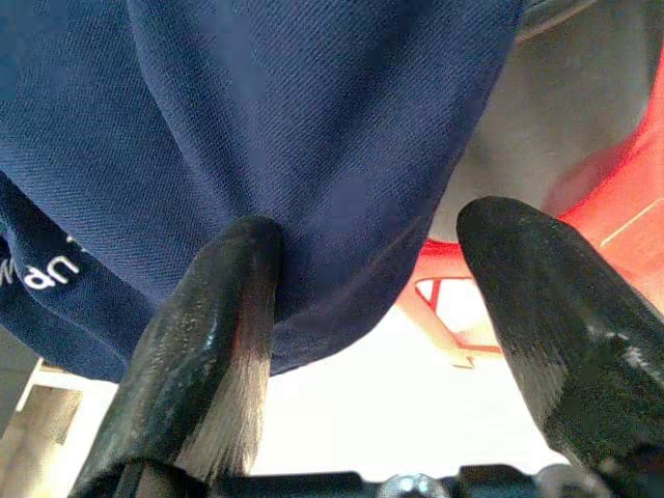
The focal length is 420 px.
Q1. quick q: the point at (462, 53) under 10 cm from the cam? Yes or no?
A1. Yes.

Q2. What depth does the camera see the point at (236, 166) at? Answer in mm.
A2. 99 mm.

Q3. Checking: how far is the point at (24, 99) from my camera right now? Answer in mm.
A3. 97 mm.

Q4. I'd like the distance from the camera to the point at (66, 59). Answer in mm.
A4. 96 mm.

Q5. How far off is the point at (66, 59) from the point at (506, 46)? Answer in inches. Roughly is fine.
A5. 4 in.

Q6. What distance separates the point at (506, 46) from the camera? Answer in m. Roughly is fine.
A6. 0.07 m.

